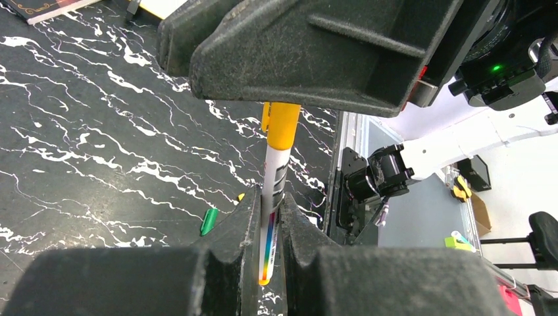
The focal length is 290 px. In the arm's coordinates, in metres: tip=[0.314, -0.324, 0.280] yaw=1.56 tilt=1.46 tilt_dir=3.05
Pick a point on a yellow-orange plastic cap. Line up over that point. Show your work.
Yellow-orange plastic cap: at (283, 125)
Spot straight below the gripper: (149, 273)
Gap right in the image ≈ -0.023 m, ignoring height (the point only appears right of the landing spot because of the viewpoint)
Gap up in the image ≈ 0.008 m
Image right, in the arm's axes = (cos(yaw), sin(yaw)) = (cos(1.56), sin(1.56)) = (0.011, 1.000)
Image up, in the arm's axes = (-sin(yaw), cos(yaw)) = (-1.000, 0.011)
Move = gap right * image right + gap up * image up = -0.023 * (0.011, 1.000) + 0.008 * (-1.000, 0.011) = (-0.008, -0.023) m
Goal = tip + move = (0.314, -0.324) + (-0.008, -0.023) = (0.306, -0.347) m
Distance to move = sqrt((-0.008)^2 + (-0.023)^2) = 0.024 m
Lined up already (within 0.02 m)? 0.024 >= 0.02, so no
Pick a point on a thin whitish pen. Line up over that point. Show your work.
Thin whitish pen: at (273, 191)
Spot straight below the gripper: (149, 273)
Gap right in the image ≈ -0.011 m, ignoring height (the point only appears right of the landing spot because of the viewpoint)
Gap up in the image ≈ -0.008 m, ignoring height (the point only appears above the landing spot because of the viewpoint)
Image right, in the arm's axes = (cos(yaw), sin(yaw)) = (cos(1.56), sin(1.56)) = (0.011, 1.000)
Image up, in the arm's axes = (-sin(yaw), cos(yaw)) = (-1.000, 0.011)
Move = gap right * image right + gap up * image up = -0.011 * (0.011, 1.000) + (-0.008) * (-1.000, 0.011) = (0.008, -0.011) m
Goal = tip + move = (0.314, -0.324) + (0.008, -0.011) = (0.322, -0.335) m
Distance to move = sqrt(0.008^2 + (-0.011)^2) = 0.014 m
Lined up already (within 0.02 m)? 0.014 < 0.02, so yes
